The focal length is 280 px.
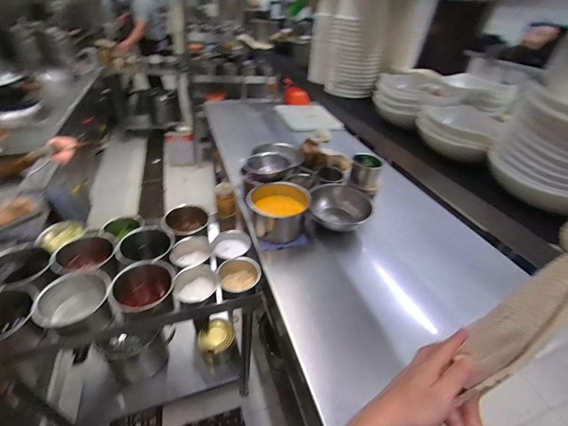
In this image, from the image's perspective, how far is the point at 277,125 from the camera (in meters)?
1.565

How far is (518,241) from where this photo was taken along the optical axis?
0.402 m

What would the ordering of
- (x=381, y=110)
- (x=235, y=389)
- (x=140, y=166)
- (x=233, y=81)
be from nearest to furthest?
(x=381, y=110)
(x=235, y=389)
(x=233, y=81)
(x=140, y=166)

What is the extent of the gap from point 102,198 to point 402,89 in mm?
2087

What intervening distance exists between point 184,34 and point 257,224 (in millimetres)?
1917

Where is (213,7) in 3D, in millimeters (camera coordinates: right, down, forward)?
(-514, -1511, 2046)

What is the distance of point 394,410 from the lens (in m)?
0.318

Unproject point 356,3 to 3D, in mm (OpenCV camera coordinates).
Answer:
(176, -505, 672)

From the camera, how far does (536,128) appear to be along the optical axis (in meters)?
0.347

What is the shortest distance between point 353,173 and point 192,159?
1.835 m

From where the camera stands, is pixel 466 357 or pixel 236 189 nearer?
pixel 466 357

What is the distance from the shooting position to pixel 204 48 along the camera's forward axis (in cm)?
221.0

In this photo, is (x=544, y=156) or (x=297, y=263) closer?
(x=544, y=156)

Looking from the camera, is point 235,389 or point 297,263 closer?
point 297,263

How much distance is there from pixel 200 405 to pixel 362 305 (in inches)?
37.42

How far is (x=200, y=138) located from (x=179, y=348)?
71.44 inches

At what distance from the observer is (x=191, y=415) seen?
1.180 meters

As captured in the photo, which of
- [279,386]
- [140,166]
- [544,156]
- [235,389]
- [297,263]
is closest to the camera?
[544,156]

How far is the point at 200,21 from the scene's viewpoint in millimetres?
1972

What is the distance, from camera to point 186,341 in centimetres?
119.3

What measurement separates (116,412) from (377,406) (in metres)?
1.286

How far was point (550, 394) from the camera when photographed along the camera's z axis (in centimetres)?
131.2

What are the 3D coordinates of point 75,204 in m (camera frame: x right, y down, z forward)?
(-0.957, -0.041, 1.280)
